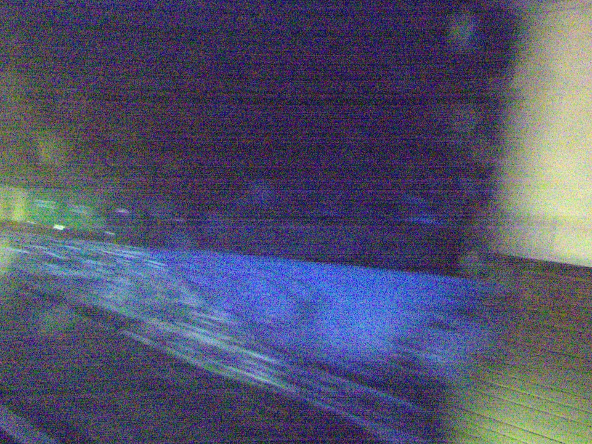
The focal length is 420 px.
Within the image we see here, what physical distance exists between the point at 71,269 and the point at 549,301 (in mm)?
8358

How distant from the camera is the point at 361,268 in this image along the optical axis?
1204 centimetres

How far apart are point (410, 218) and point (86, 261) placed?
9210 mm

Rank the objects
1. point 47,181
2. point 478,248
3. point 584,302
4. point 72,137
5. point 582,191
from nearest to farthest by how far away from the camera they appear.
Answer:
point 584,302, point 582,191, point 478,248, point 47,181, point 72,137

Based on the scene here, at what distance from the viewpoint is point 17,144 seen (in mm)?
16202

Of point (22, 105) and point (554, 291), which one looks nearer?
point (554, 291)

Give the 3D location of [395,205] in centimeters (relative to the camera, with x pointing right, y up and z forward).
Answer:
(325, 51, 1322)

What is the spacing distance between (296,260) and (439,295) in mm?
5386

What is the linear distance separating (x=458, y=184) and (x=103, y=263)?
457 inches

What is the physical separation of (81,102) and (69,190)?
6046 millimetres

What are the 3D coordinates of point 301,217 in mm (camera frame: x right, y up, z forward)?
(209, 143, 13697)

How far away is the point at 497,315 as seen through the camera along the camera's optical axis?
279 inches

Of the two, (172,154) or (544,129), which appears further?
(172,154)

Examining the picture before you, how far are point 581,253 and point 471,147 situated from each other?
13788mm

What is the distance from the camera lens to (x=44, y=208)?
1379 centimetres

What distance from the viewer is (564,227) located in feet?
10.3

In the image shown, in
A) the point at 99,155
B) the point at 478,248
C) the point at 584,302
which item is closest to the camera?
the point at 584,302

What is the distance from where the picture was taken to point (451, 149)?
12.9m

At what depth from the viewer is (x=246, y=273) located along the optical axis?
9.53m

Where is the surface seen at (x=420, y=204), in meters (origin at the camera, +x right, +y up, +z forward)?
(4.23, 0.56, 13.82)

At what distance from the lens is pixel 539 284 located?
6.94ft

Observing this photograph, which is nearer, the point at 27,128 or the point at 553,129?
the point at 553,129

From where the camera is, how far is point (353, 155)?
1563 cm
